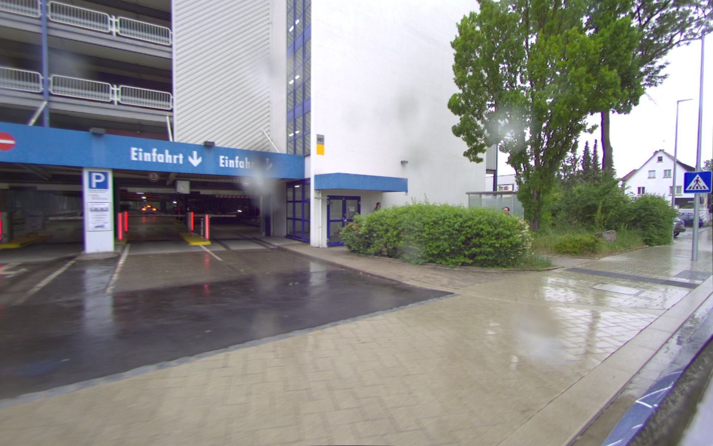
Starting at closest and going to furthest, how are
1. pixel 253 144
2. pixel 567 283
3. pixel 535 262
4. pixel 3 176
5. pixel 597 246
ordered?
1. pixel 567 283
2. pixel 535 262
3. pixel 597 246
4. pixel 3 176
5. pixel 253 144

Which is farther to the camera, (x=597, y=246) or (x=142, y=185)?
(x=142, y=185)

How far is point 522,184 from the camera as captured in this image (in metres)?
16.1

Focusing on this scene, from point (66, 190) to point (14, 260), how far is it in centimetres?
692

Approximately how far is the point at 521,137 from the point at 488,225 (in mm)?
8205

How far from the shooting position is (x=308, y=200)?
15938 mm

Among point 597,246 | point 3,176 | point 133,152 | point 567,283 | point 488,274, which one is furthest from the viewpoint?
point 3,176

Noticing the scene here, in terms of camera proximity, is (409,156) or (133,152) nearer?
(133,152)

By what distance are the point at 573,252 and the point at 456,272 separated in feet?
23.7

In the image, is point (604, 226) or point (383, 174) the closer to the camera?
point (383, 174)

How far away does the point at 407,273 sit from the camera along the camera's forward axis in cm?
861

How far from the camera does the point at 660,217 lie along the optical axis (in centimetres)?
1845

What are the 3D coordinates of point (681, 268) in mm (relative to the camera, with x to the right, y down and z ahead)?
(9296, 1364, 10400)

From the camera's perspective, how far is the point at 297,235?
19448mm

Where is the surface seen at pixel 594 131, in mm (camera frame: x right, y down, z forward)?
(10406, -3590, 15814)

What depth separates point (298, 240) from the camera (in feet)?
55.0

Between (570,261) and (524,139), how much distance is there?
5953 mm

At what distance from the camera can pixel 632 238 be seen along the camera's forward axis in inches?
685

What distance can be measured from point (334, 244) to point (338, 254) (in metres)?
3.59

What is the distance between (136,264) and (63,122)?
12.8 meters

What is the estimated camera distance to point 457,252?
31.8ft

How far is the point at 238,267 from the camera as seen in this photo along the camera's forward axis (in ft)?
32.3

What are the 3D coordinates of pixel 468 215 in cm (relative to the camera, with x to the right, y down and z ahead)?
(295, -7, 933)
